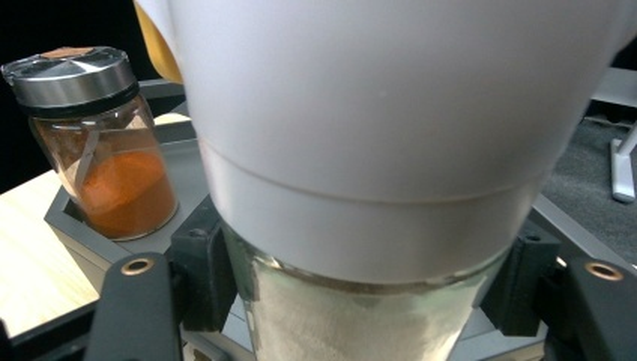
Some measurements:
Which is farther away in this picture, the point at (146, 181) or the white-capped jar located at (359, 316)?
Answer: point at (146, 181)
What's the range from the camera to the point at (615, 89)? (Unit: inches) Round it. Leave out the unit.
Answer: 63
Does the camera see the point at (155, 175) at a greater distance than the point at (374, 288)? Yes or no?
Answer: Yes.
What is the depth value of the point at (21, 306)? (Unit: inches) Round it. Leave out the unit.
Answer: 12
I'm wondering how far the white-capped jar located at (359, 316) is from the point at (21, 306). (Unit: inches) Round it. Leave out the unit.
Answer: 15
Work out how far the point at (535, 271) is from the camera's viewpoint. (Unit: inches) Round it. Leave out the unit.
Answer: 3
